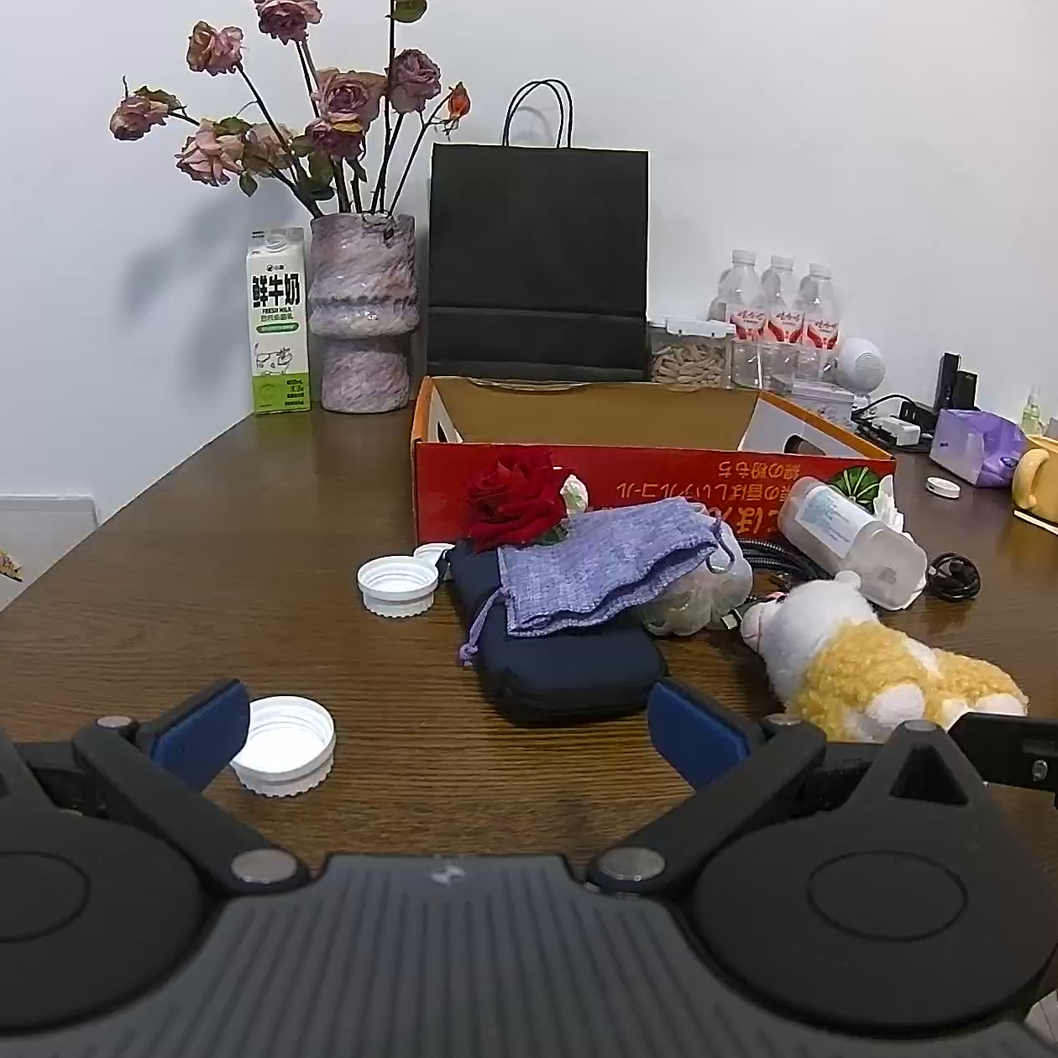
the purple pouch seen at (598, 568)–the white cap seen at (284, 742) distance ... 14.2 cm
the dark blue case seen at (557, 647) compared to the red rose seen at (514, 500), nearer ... the dark blue case
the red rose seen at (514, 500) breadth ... 5.0 cm
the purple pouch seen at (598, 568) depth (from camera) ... 25.5 cm
